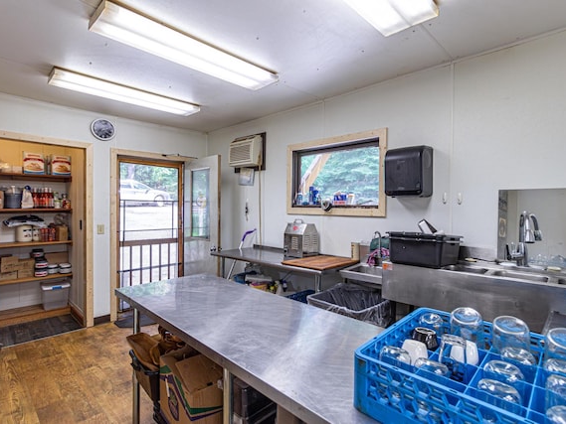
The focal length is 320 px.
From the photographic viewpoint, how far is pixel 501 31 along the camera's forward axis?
201cm

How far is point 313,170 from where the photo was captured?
363 cm

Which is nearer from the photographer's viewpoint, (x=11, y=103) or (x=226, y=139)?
(x=11, y=103)

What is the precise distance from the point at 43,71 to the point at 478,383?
3.58m

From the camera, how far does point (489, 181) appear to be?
2.27m

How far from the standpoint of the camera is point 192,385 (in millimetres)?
1436

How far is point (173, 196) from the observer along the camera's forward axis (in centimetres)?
486

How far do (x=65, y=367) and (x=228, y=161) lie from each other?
2.95 m

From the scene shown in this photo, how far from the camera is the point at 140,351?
185cm

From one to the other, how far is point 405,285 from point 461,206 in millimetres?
766

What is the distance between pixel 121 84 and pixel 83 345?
2.66m

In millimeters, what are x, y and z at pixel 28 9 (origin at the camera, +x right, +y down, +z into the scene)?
(-1462, -1167, 1890)

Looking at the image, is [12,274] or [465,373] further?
[12,274]

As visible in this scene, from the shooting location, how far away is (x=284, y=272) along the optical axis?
12.4 feet

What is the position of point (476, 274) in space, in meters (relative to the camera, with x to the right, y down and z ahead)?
(1.21, 0.39, 1.95)

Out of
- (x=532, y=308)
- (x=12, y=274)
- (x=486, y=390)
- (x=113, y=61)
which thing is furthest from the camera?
(x=12, y=274)

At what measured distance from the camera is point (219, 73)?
2.59 m

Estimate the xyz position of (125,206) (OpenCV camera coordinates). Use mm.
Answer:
(-2117, -80, 4394)

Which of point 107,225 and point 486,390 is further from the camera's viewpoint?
point 107,225

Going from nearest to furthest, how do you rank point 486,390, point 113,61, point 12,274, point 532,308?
point 486,390 < point 532,308 < point 113,61 < point 12,274

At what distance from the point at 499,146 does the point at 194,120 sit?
137 inches

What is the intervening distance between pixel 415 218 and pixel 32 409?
3234 millimetres

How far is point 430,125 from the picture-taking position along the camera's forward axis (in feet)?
8.45
